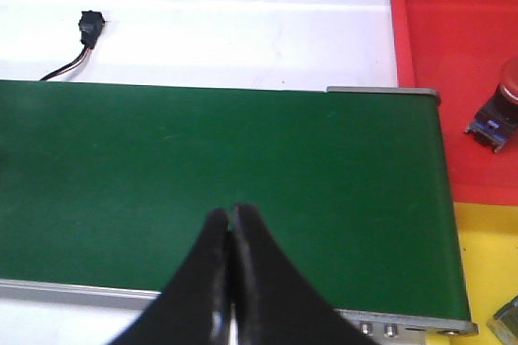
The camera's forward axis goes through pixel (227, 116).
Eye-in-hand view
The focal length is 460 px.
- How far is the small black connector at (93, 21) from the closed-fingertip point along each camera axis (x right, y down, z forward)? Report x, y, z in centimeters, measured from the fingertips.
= (-13.8, -12.8, 35.3)
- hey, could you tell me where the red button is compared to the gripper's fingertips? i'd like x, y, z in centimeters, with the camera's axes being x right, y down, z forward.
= (19.5, -6.4, 20.4)
